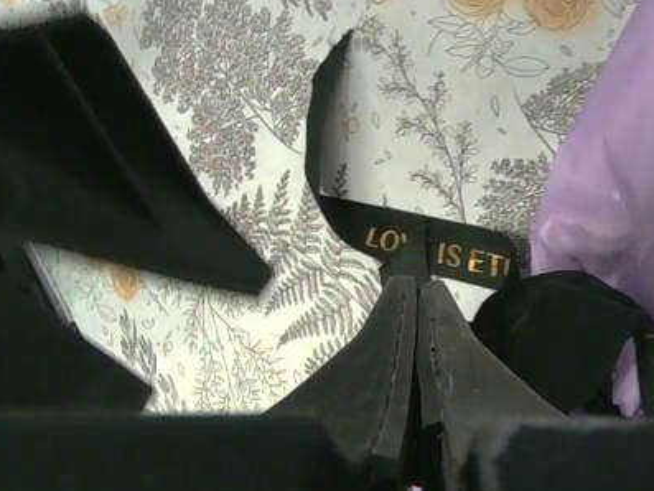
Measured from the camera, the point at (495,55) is 29 cm away.
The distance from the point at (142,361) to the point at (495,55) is 28 cm.
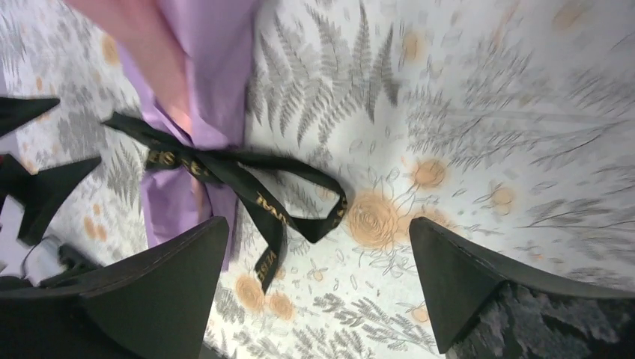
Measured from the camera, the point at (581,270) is 18 cm away.
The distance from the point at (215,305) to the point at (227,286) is 4 cm.
